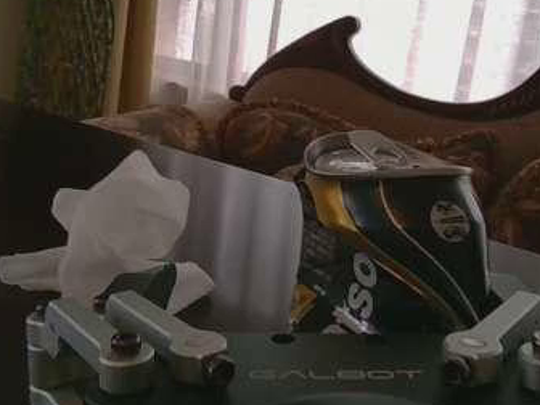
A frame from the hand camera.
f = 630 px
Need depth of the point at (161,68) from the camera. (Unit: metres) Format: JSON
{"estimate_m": 2.77}
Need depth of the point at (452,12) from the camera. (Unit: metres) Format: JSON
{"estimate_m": 2.10}
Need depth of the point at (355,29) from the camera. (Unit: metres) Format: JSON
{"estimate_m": 1.71}
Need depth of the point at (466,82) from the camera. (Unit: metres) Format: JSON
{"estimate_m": 2.13}
